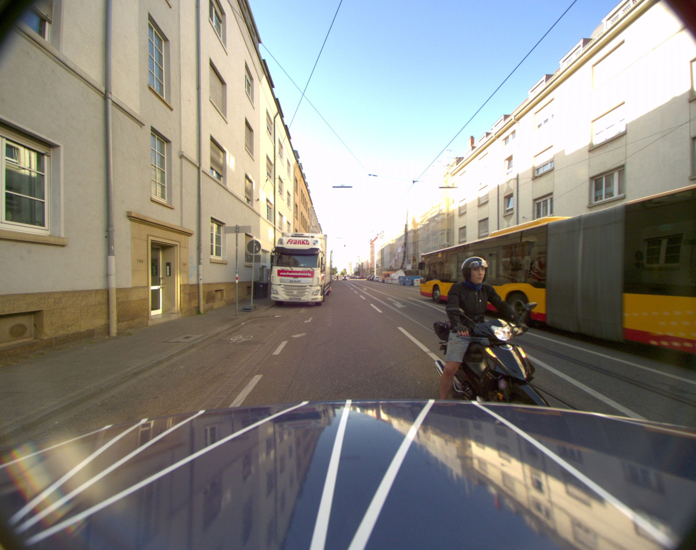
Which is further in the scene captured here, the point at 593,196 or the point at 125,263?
the point at 593,196

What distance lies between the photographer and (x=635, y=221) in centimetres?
432

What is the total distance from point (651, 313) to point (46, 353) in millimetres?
10483

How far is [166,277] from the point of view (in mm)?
7750

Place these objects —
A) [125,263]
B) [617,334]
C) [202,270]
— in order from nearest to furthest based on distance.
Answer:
1. [617,334]
2. [125,263]
3. [202,270]

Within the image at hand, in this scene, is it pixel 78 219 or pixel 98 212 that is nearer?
pixel 78 219

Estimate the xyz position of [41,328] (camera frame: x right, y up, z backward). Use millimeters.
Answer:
(-5417, -897, -4296)

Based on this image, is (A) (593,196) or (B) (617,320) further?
(A) (593,196)

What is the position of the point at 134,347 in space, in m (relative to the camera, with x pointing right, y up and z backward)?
(-4.65, -1.51, -5.30)

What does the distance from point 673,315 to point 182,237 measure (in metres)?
11.6

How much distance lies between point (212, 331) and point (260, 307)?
5.22m

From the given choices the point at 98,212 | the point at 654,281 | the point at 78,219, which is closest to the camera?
the point at 654,281

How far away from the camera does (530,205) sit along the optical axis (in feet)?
61.5

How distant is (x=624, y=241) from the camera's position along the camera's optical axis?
4.49 meters

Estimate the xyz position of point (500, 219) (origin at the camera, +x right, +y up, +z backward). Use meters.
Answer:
(13.73, 5.27, -22.23)

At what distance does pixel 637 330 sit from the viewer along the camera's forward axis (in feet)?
14.1

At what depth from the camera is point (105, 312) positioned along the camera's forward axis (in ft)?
17.7

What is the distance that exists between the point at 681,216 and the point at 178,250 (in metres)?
11.5

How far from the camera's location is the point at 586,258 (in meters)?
5.17

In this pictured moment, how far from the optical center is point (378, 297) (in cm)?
1745

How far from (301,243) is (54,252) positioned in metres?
7.95

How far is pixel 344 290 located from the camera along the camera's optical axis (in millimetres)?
25811

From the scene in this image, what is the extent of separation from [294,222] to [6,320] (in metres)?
26.5
